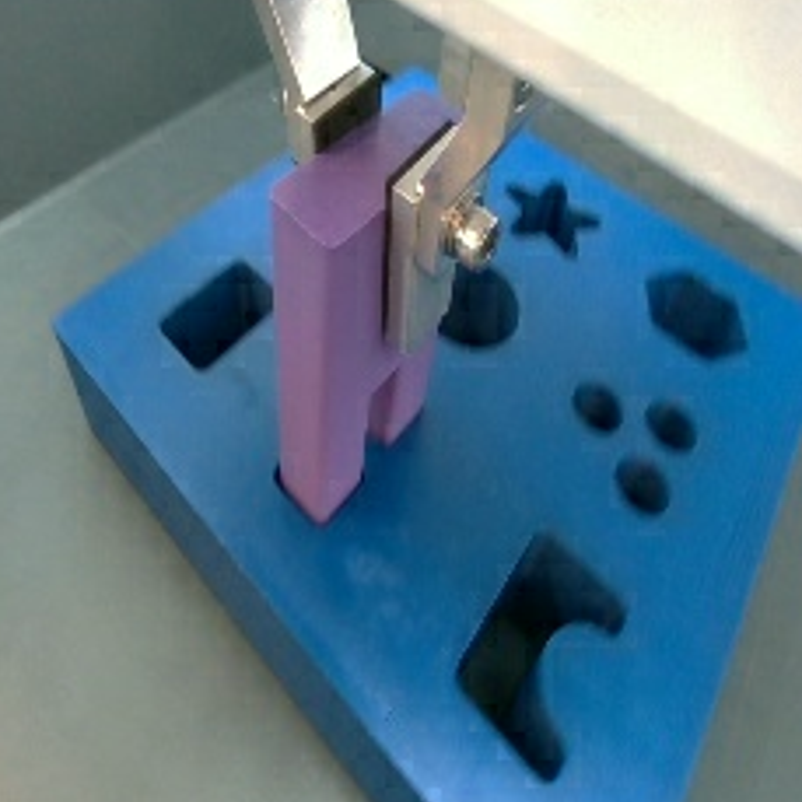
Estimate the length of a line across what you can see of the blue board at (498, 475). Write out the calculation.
Real size ≈ 24.0 cm
Endpoints: (262, 654), (757, 281)
Size in the image = √((757 - 262)² + (654 - 281)²) = 620 px
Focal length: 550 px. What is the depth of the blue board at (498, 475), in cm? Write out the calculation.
Distance = focal length · real size / size in the image = 550 · 24.0 / 620 = 21.3 cm
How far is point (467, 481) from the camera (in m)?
0.18
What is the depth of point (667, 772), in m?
0.14
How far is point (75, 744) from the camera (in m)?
0.18
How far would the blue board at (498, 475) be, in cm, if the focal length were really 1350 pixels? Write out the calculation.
Distance = focal length · real size / size in the image = 1350 · 24.0 / 620 = 52.3 cm
